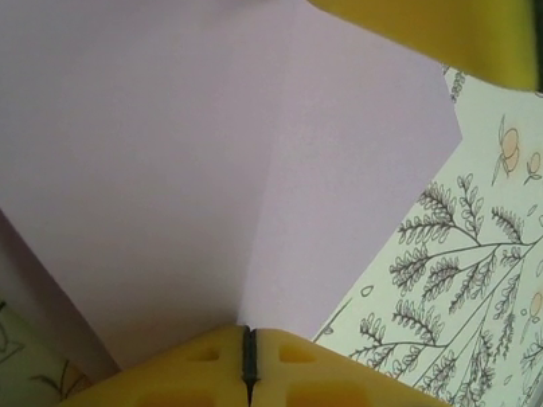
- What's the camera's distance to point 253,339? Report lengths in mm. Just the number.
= 86
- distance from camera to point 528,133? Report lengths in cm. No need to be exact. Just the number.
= 16
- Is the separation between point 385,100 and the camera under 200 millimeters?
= Yes.
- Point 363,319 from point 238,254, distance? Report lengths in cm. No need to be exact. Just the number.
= 4
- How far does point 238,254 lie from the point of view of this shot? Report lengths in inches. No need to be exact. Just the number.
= 4
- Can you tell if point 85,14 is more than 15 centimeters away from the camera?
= No.
